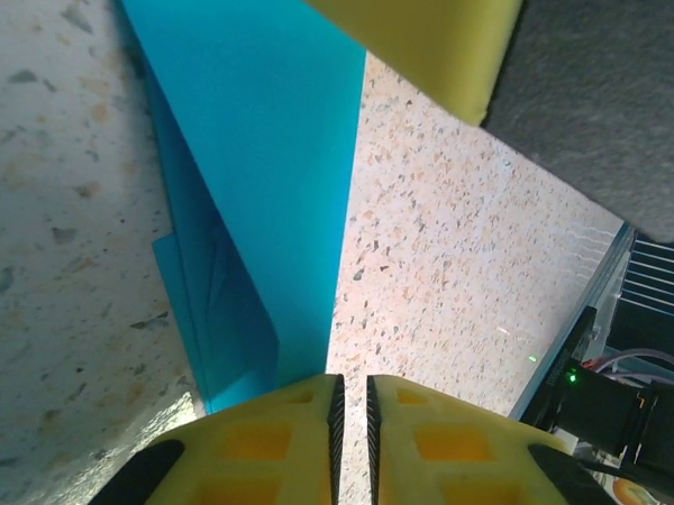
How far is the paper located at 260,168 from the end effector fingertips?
Approximately 51 mm.
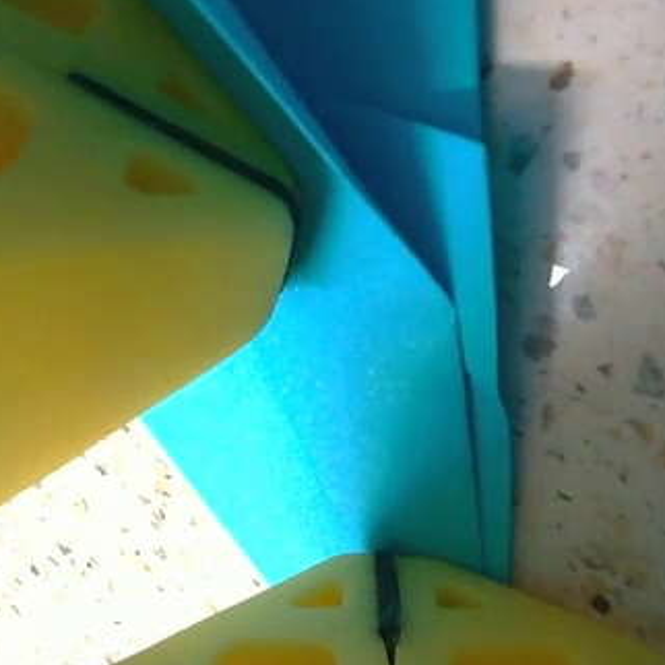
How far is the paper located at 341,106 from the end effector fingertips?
Approximately 57 mm.
